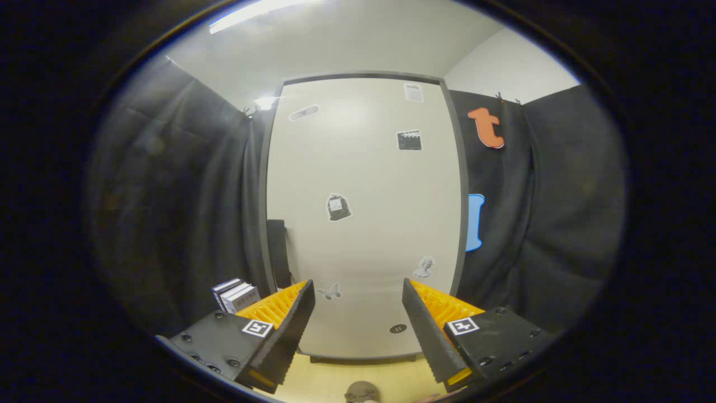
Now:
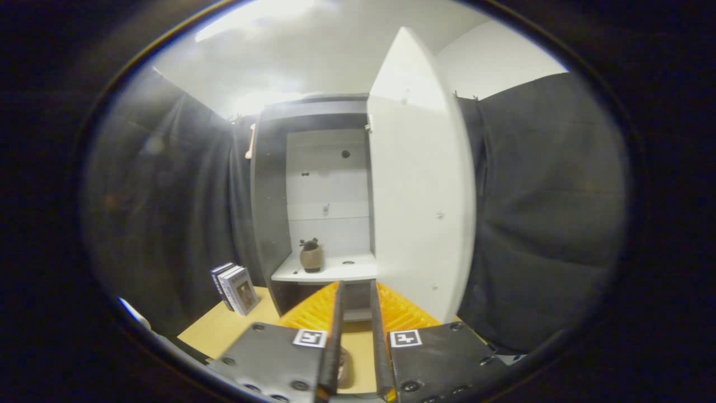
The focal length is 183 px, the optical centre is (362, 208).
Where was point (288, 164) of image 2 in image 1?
hidden
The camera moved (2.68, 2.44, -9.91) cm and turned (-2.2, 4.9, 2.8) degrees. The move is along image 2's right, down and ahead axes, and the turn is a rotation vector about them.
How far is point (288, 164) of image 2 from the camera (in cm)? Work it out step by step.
Match in image 1: hidden, so can't triangulate
Estimated depth ≈ 73.9 cm
